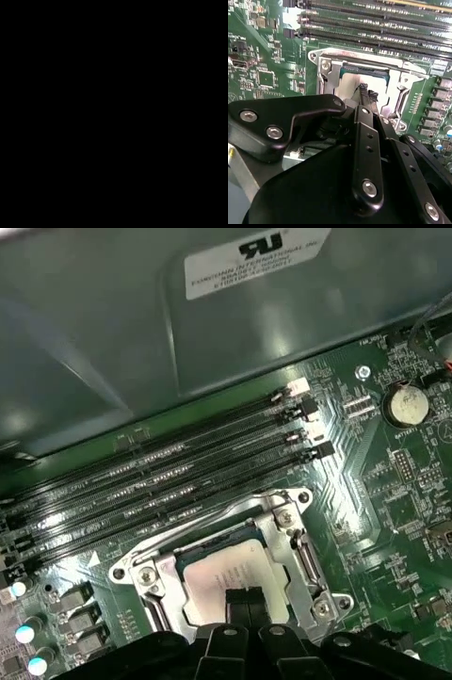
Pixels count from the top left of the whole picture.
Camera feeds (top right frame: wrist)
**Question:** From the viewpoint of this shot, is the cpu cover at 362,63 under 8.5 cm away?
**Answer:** no

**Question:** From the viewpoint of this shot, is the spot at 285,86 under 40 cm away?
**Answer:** yes

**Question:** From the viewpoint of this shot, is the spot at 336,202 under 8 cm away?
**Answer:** yes

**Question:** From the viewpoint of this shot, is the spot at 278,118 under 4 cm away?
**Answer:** no

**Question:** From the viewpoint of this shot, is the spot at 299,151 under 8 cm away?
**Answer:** no

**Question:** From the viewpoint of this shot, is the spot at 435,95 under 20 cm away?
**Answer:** yes

